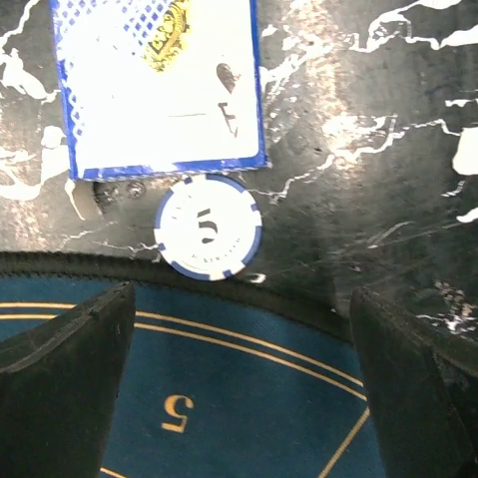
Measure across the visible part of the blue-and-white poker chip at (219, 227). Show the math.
Physical size ≈ 4.0 cm
Opposite edges: (155, 227), (260, 227)
Apparent size = 260 - 155 = 105 px
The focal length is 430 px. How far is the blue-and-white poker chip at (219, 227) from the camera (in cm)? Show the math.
Distance from the camera = focal length × physical size / apparent size = 430 × 4.0 / 105 = 16.4 cm
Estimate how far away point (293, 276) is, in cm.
17.1
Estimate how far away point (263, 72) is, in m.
0.157
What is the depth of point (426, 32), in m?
0.156
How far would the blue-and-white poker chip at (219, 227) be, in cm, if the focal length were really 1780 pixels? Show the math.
Distance from the camera = focal length × physical size / apparent size = 1780 × 4.0 / 105 = 67.8 cm
